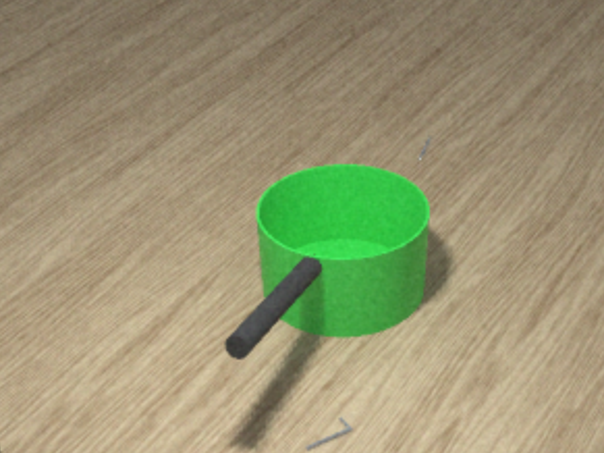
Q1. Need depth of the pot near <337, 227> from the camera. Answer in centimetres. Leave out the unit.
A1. 126

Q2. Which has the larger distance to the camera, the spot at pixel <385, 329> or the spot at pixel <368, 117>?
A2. spot at pixel <368, 117>

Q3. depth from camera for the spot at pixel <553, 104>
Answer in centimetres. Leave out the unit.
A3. 151

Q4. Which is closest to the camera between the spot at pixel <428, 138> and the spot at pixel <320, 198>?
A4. spot at pixel <320, 198>

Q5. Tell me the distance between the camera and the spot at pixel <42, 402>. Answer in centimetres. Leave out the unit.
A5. 107

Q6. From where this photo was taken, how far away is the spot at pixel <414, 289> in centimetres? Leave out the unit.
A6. 115

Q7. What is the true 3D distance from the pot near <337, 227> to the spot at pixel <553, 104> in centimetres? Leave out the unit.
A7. 41

